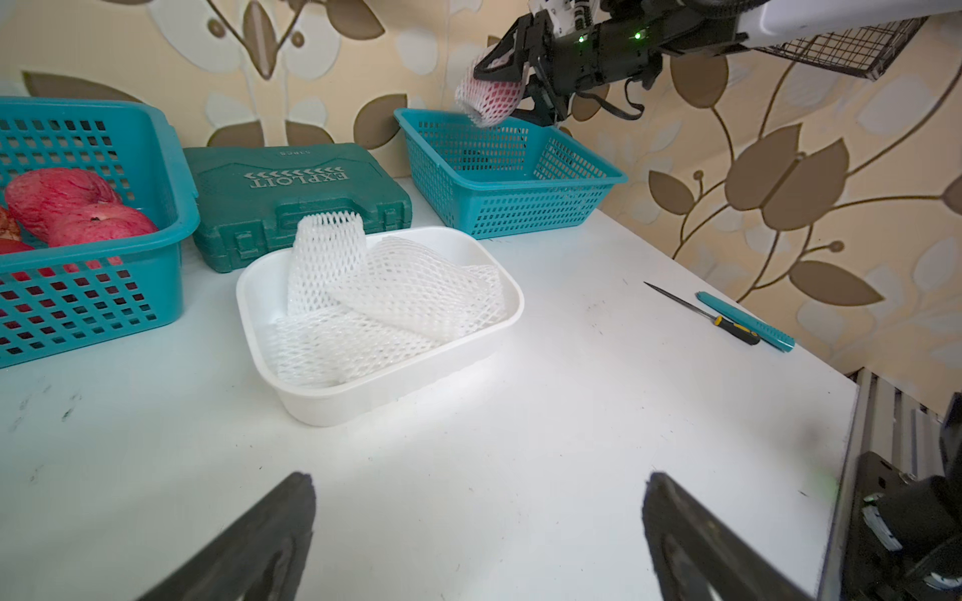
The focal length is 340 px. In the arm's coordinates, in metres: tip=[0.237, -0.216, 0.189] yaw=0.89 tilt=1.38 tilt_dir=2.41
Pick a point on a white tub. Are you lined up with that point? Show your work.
White tub: at (383, 396)
Spot straight below the gripper: below the picture
Error right in the picture ≈ -0.047 m
Error up in the picture ≈ 0.132 m
Picture right, in the arm's axes = (cos(yaw), sin(yaw)) = (cos(0.89), sin(0.89)) = (0.629, 0.777)
Picture up, in the arm's axes = (-sin(yaw), cos(yaw)) = (-0.777, 0.629)
Move = error right × picture right + error up × picture up = -0.047 × (0.629, 0.777) + 0.132 × (-0.777, 0.629) = (-0.132, 0.047) m
Target = tip + move = (0.237, -0.216) + (-0.132, 0.047) = (0.105, -0.169) m
Length of the move = √((-0.132)² + 0.047²) = 0.140 m
Lined up (within 0.02 m)? 0.140 ≥ 0.02, so no
